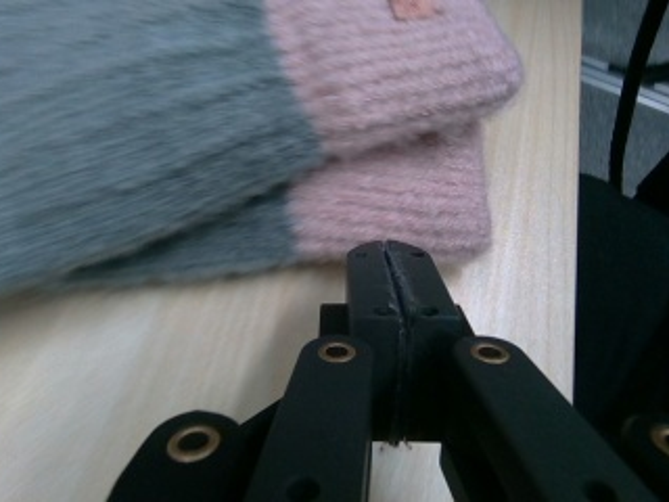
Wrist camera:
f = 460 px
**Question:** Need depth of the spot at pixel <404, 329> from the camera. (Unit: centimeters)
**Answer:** Roughly 7 centimeters.

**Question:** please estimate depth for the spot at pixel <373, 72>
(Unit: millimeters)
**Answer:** I'd estimate 103 millimeters.

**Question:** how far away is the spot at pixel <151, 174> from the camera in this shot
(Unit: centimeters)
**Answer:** About 10 centimeters.

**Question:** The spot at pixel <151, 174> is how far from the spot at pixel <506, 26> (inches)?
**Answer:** About 6 inches apart.

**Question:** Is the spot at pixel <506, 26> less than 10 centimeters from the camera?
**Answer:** No

